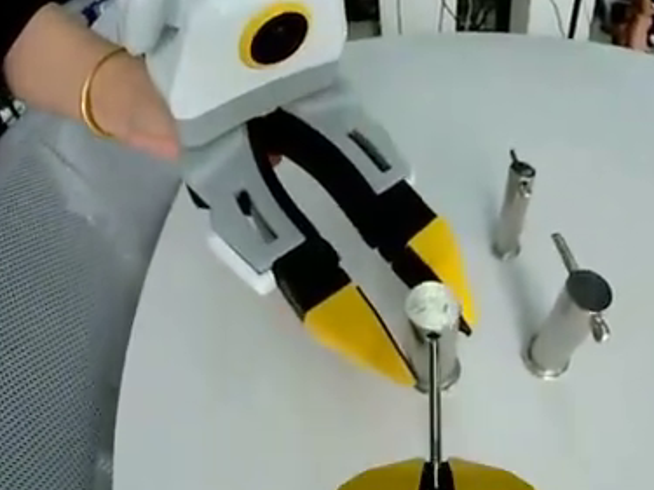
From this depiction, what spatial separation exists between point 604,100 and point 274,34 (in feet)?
1.261

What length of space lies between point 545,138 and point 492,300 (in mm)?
178

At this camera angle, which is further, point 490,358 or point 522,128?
point 522,128

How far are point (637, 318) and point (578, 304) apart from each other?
0.100 metres

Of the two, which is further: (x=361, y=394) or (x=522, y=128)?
(x=522, y=128)

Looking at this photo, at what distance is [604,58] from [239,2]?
1.835 ft

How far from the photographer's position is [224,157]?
14.3 centimetres

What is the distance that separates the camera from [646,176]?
0.220 m

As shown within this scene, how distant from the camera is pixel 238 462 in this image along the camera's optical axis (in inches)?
6.25

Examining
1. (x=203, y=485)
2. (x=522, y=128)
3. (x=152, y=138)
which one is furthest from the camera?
(x=522, y=128)

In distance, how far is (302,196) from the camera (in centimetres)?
27.3

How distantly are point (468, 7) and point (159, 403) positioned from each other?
102.74 inches

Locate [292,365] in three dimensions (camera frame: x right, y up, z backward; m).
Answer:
(-0.020, -0.062, -0.187)

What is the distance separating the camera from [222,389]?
0.613 ft

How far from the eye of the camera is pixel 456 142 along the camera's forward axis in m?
0.282

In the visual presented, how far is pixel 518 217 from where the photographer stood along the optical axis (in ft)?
0.565

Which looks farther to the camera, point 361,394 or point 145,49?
point 361,394

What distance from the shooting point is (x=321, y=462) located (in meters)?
0.150

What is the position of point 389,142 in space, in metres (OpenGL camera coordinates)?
(0.026, 0.046, -0.159)

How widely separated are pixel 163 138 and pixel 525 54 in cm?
45.4

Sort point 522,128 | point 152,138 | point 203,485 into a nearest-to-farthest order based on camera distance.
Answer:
1. point 203,485
2. point 152,138
3. point 522,128

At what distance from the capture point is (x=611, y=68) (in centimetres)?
36.5

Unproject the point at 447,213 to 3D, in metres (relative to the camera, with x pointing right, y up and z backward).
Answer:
(0.077, 0.022, -0.232)
